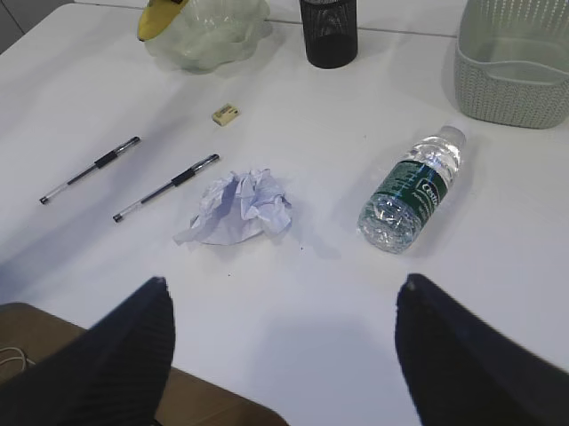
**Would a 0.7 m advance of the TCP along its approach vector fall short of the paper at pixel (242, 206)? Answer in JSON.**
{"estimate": false}

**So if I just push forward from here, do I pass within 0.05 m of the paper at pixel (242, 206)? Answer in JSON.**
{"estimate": false}

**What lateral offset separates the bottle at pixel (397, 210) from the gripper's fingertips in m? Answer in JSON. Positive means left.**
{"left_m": -0.116}

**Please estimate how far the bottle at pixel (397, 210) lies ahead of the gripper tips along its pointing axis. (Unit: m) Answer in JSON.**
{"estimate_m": 0.273}

